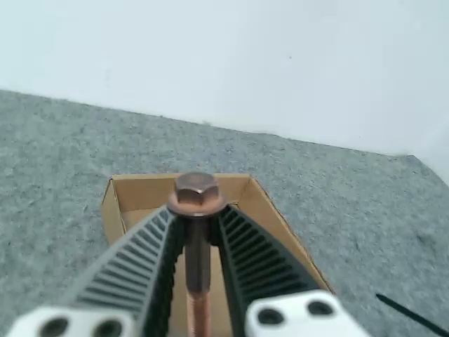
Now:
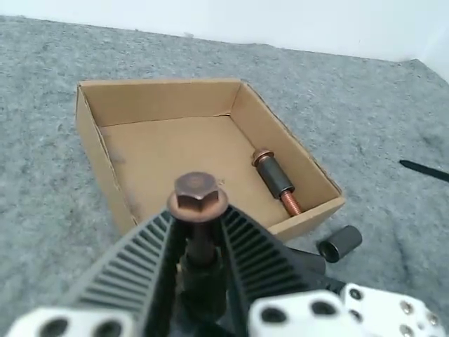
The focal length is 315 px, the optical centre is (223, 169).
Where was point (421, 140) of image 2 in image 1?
[415, 238]
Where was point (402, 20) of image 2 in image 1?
[398, 121]
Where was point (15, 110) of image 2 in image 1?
[49, 189]
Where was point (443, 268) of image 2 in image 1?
out of view
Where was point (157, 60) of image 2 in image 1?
[176, 145]
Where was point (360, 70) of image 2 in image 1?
[359, 163]
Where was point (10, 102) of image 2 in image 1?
[46, 181]
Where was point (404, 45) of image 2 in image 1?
[401, 142]
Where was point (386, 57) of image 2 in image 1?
[384, 152]
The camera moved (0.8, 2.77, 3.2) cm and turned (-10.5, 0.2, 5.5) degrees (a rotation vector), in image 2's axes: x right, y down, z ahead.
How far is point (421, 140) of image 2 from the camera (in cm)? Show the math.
Same point in image 1: (415, 238)
Lens distortion: small
Corrected for the turn = (415, 238) rotated by (10.5, -0.2, -5.5) degrees = (413, 161)
Shift in y = 161 - 140 = 21 px
Pixels from centre = 161 - 169 = -8 px
Depth = (focal length × move down - pixels from centre × move ahead) / shift = (315 × 2.77 - (-8) × 3.2) / 21 = (872.55 - (-25.6)) / 21 = 898.15 / 21 = 42.8 cm
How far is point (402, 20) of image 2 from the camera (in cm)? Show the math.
Same point in image 1: (398, 121)
Lens distortion: small
Corrected for the turn = (398, 121) rotated by (10.5, -0.2, -5.5) degrees = (397, 42)
Shift in y = 42 - 20 = 22 px
Pixels from centre = 42 - 169 = -127 px
Depth = (focal length × move down - pixels from centre × move ahead) / shift = (315 × 2.77 - (-127) × 3.2) / 22 = (872.55 - (-406.4)) / 22 = 1278.95 / 22 = 58.1 cm
